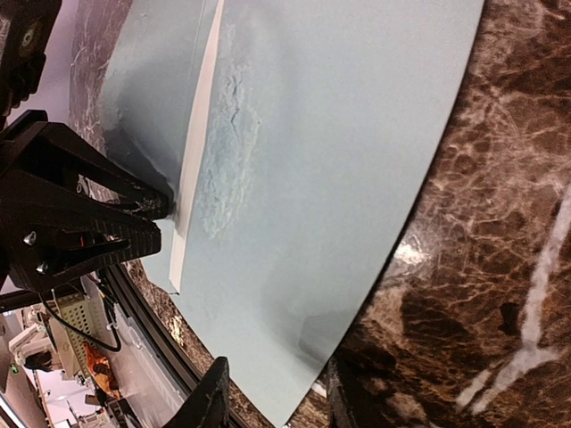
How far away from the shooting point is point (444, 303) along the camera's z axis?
65 mm

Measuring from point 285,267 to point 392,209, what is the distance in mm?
43

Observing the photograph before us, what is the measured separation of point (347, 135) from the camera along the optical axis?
0.08m

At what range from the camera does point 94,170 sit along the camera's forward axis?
13.1cm

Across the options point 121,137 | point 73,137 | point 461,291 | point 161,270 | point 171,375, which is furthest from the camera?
point 171,375

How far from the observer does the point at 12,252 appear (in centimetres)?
10.4

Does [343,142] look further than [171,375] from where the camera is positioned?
No

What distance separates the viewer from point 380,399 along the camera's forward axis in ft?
0.27

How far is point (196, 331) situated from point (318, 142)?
0.13m

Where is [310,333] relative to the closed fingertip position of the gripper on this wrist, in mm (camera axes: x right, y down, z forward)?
(11, -12, 4)

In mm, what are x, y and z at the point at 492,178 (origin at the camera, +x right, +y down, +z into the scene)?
(45, -8, 53)

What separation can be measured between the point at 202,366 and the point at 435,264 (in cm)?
16.3

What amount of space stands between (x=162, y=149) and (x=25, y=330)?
1226 millimetres

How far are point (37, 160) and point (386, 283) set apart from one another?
16.5 centimetres

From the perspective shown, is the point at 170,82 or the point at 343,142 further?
the point at 170,82

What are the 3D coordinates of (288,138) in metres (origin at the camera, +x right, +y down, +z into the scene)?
(0.003, -0.023, 0.090)

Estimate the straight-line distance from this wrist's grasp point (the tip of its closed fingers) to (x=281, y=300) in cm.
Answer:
2.5

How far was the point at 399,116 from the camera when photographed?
65 mm

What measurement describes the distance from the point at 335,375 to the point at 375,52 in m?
0.09

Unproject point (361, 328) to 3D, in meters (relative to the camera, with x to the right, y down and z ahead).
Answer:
(0.025, 0.034, 0.084)

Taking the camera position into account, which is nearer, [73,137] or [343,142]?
[343,142]

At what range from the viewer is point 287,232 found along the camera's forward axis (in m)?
0.10

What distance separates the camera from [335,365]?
8.4 cm

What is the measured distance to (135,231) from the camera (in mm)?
128

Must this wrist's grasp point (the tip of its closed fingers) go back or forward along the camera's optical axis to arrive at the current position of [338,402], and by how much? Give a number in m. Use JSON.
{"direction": "back", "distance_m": 0.020}

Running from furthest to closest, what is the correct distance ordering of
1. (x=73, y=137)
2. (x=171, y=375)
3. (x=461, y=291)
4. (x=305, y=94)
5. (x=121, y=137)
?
1. (x=171, y=375)
2. (x=121, y=137)
3. (x=73, y=137)
4. (x=305, y=94)
5. (x=461, y=291)

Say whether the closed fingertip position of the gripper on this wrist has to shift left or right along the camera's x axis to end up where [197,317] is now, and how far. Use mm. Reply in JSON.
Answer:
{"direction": "left", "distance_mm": 44}
